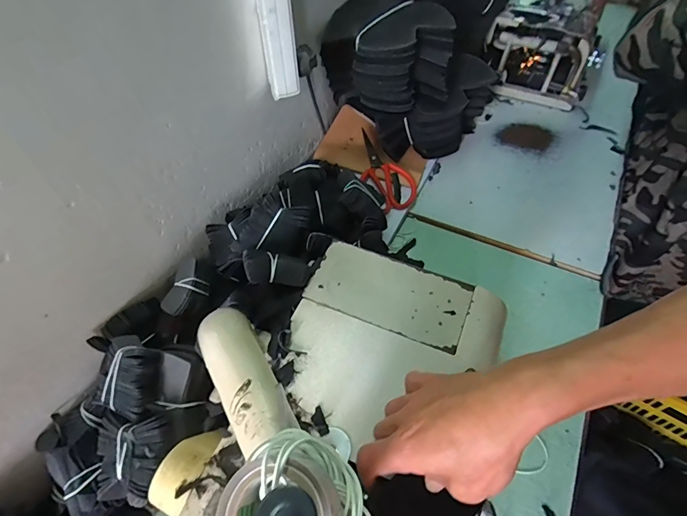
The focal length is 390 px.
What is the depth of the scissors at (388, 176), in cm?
72.2
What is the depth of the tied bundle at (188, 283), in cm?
48.5
